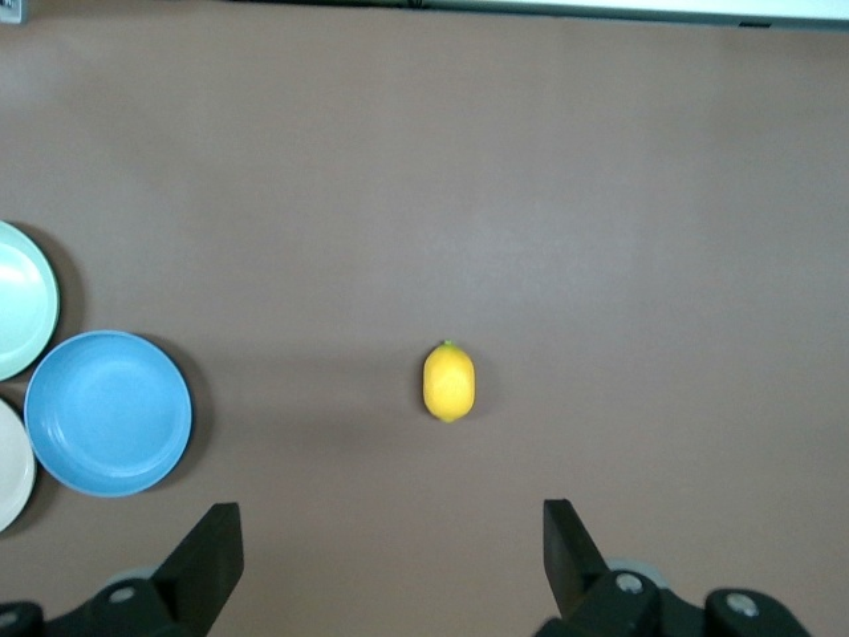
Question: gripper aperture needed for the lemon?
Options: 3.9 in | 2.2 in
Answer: 2.2 in

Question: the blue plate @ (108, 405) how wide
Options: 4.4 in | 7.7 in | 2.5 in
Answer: 7.7 in

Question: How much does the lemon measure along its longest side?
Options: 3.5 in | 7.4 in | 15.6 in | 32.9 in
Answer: 3.5 in

